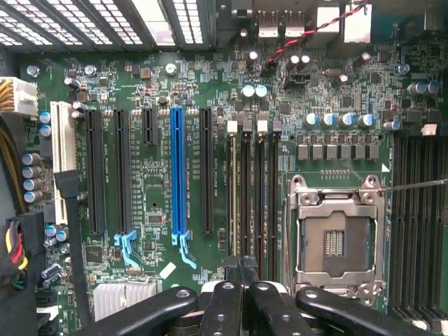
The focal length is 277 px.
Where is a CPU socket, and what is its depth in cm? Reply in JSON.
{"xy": [337, 237], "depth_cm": 20.7}
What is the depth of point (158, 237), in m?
0.208
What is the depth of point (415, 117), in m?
0.198
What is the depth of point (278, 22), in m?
0.184
